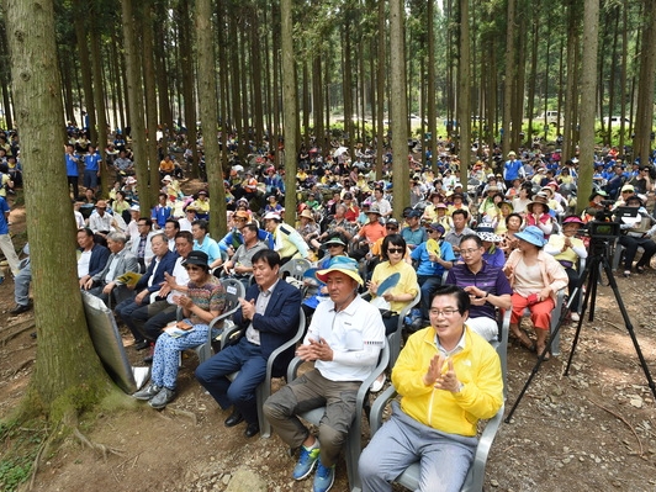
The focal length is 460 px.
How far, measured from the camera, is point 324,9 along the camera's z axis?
15.1m

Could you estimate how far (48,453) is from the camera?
3787 millimetres

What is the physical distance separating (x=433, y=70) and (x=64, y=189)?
15.4 metres

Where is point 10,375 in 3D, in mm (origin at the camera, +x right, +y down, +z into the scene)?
(-3913, 1595, 5524)

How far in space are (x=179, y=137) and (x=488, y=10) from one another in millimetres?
20787

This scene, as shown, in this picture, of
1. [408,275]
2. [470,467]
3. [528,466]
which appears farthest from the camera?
[408,275]

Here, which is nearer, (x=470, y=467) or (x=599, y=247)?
(x=470, y=467)

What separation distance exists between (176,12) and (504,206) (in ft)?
54.3

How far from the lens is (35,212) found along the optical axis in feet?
12.7

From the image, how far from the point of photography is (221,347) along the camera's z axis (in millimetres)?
4488

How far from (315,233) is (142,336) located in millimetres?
4451

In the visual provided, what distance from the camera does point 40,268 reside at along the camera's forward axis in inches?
155

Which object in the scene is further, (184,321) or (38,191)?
(184,321)

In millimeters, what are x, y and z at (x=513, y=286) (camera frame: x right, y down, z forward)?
(2056, 451, 5124)

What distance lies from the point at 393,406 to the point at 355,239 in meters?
5.37

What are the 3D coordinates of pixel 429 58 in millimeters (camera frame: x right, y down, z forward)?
(3650, -6738, 16528)

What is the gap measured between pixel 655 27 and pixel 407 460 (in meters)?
16.7

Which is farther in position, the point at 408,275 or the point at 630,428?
the point at 408,275

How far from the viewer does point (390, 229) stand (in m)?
7.43

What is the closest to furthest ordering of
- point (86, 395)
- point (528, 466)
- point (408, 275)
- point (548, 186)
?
point (528, 466) → point (86, 395) → point (408, 275) → point (548, 186)

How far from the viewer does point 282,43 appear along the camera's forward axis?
8761 millimetres

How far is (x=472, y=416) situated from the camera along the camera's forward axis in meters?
2.76

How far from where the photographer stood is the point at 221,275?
657cm
